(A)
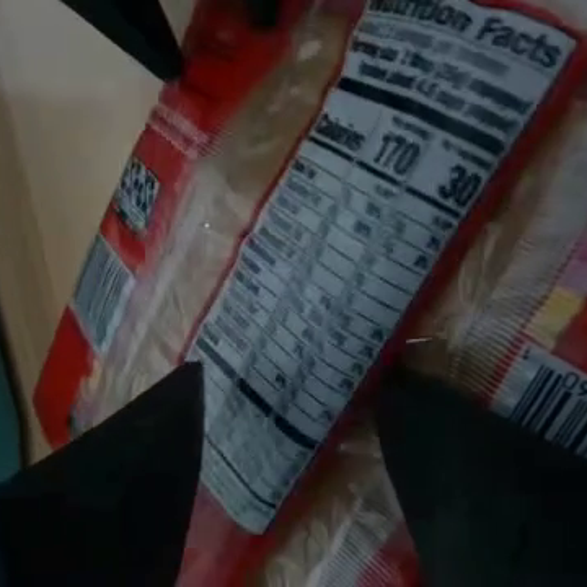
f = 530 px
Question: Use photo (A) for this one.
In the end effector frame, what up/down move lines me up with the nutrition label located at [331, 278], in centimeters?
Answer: Up 2.1 cm.

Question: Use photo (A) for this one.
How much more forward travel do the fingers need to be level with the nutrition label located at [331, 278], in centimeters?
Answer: Around 1.1 cm.

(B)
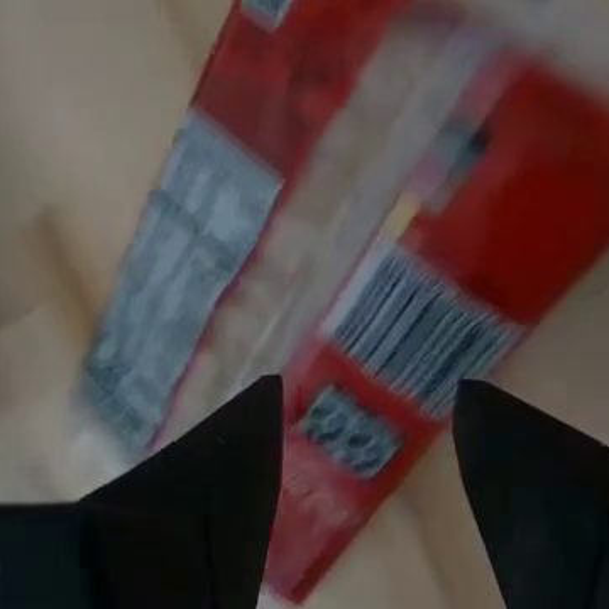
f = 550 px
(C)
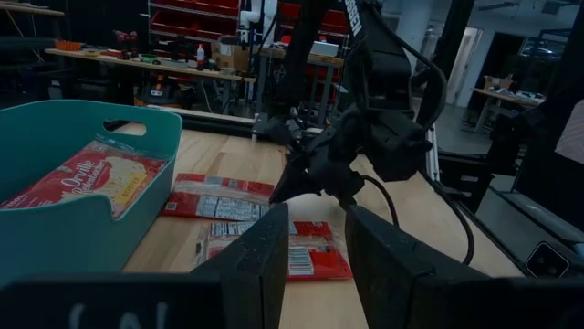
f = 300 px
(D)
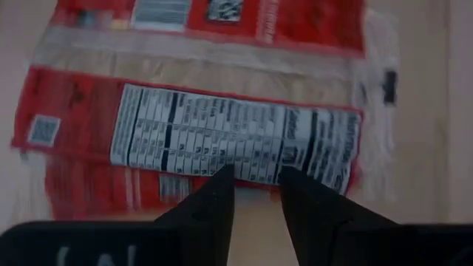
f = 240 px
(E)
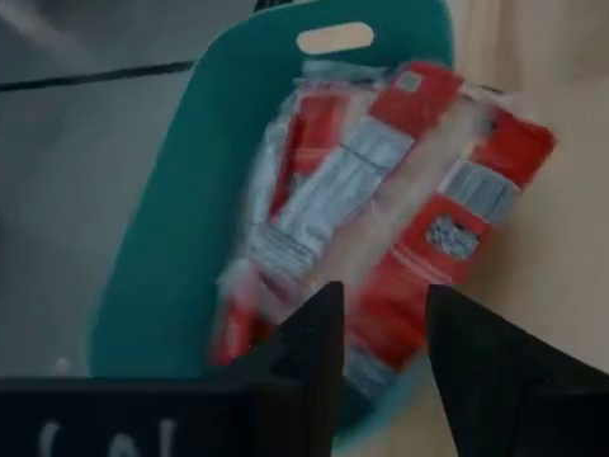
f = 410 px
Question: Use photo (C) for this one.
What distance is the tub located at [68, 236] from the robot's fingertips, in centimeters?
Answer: Around 21.1 cm.

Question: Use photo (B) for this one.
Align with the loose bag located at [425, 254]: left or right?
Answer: Right.

